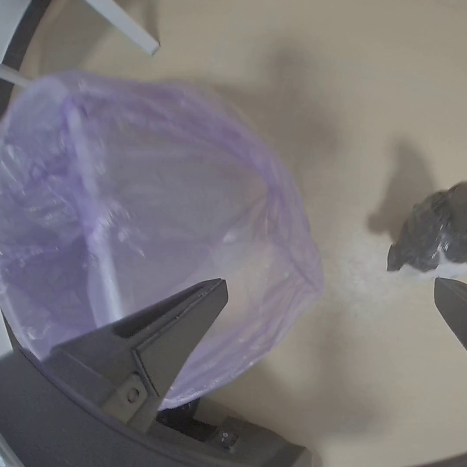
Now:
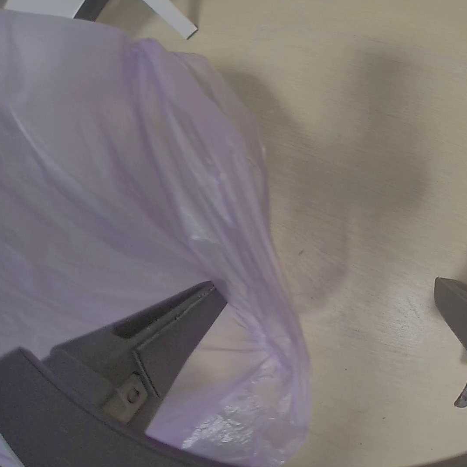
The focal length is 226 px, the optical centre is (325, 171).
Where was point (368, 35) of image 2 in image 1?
[304, 50]
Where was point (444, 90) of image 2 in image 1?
[358, 87]
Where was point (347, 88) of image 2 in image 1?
[293, 91]
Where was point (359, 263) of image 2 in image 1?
[316, 205]
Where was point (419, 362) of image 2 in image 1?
[367, 264]
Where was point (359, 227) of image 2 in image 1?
[312, 182]
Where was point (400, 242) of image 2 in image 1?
[339, 187]
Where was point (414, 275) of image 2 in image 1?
[352, 206]
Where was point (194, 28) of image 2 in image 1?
[156, 44]
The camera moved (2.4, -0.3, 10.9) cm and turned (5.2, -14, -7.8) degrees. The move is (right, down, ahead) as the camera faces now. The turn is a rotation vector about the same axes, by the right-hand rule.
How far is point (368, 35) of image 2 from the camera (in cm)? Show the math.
In image 1: (304, 50)
Lens distortion: too large to triangulate
Depth ≈ 22.7 cm
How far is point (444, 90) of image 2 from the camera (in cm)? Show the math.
In image 1: (358, 87)
Lens distortion: too large to triangulate
Depth ≈ 19.6 cm
